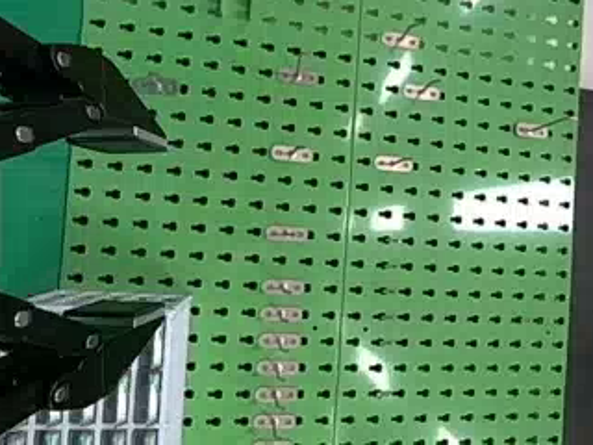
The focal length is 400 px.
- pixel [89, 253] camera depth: 28.5 in
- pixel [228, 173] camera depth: 30.2 in
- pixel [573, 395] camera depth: 34.0 in
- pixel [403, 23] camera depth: 30.9 in
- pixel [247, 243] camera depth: 29.4 in
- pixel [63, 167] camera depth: 27.9 in
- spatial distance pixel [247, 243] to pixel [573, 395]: 32.4 in
